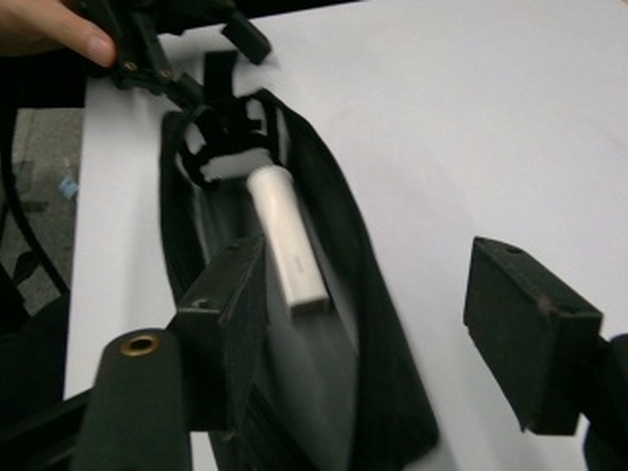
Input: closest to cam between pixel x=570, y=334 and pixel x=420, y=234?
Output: Pixel x=570, y=334
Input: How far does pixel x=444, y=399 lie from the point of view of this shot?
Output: Roughly 7.3 in
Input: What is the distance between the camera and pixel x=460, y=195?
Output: Roughly 10.2 in
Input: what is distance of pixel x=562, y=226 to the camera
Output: Roughly 9.4 in
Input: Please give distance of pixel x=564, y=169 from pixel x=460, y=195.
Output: Roughly 2.9 in
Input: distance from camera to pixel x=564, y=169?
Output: Roughly 10.5 in
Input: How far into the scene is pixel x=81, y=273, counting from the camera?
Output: Roughly 9.7 in
